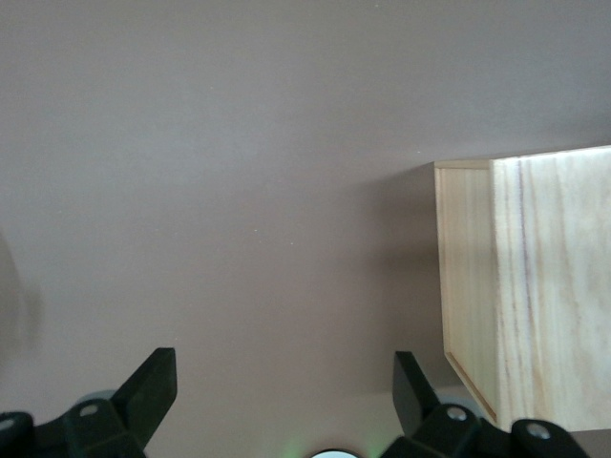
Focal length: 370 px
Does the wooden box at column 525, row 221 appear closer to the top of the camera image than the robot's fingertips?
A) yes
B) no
A)

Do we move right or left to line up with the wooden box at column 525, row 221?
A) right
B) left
A)

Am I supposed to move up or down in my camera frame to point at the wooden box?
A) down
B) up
B)

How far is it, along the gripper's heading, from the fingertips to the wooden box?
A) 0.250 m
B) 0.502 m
A)

